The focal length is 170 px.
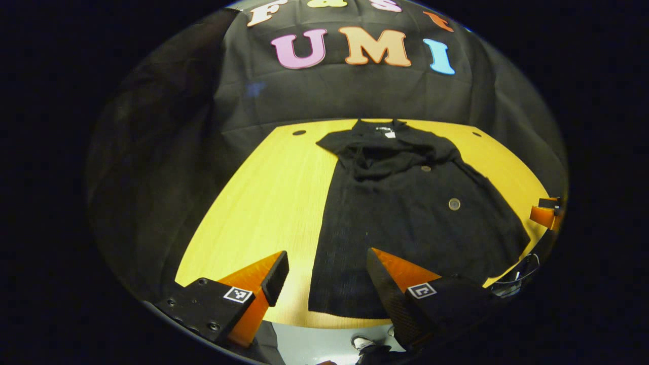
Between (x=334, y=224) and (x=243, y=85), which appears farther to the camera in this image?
(x=243, y=85)

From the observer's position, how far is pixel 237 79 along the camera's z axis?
62.3cm

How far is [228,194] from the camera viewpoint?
0.31 meters

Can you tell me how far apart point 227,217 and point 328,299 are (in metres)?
0.23

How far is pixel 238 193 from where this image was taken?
31.0 centimetres

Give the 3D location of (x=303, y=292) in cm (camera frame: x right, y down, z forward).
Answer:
(-2.4, 14.2, 14.5)

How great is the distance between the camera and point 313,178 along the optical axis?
0.32m

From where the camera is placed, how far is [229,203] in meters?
0.29

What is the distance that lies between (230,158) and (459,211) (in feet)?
3.69

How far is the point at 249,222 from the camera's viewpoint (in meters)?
0.24

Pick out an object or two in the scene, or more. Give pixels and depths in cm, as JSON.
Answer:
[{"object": "yellow table", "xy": [263, 203], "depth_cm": 27.9}]

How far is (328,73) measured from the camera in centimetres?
61.2

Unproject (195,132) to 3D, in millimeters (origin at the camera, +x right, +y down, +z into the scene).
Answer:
(-611, -281, 536)

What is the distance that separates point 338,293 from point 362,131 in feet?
1.59

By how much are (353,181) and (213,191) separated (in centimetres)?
78.1

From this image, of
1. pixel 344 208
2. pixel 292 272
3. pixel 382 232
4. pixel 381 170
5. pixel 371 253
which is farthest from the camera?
pixel 381 170

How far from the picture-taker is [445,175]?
261 mm

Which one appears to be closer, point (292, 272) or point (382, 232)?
point (292, 272)
